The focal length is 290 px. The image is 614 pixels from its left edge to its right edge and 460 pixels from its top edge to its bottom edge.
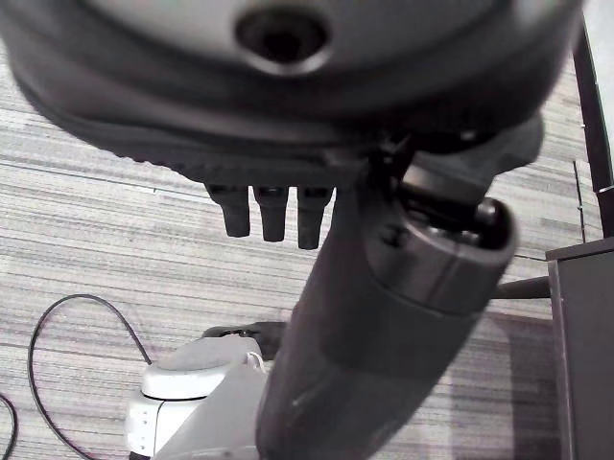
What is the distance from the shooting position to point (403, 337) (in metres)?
0.069

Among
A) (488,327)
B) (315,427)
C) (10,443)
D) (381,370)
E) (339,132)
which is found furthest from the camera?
(488,327)

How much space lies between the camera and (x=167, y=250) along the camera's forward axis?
614 millimetres

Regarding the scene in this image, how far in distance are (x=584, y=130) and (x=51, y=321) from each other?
60.53 inches

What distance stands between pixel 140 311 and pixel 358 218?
24.85 inches

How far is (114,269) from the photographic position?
0.590 metres

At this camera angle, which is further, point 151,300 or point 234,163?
point 151,300

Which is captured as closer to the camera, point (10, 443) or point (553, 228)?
point (10, 443)

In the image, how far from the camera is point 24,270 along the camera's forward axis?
563 millimetres

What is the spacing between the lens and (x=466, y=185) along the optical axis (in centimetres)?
5.6

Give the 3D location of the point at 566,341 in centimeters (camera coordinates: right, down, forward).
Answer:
(37.6, 14.2, 42.3)

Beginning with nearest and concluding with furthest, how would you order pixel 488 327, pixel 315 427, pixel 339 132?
pixel 339 132
pixel 315 427
pixel 488 327

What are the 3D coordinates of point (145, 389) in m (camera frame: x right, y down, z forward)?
(-0.110, 0.099, 0.199)

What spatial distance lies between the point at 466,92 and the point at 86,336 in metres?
0.705

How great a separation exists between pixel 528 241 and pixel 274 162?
93.6 centimetres

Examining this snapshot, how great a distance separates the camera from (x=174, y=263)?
61.0cm

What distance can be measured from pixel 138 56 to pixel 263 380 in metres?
0.169

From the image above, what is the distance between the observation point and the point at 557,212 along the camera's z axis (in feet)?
2.717

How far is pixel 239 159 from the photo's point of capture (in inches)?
2.40

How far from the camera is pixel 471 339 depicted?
688mm

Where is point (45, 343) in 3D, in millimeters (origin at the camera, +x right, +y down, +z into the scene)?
(-488, 185, 540)

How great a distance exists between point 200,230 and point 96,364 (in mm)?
313

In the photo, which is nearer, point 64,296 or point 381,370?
point 381,370
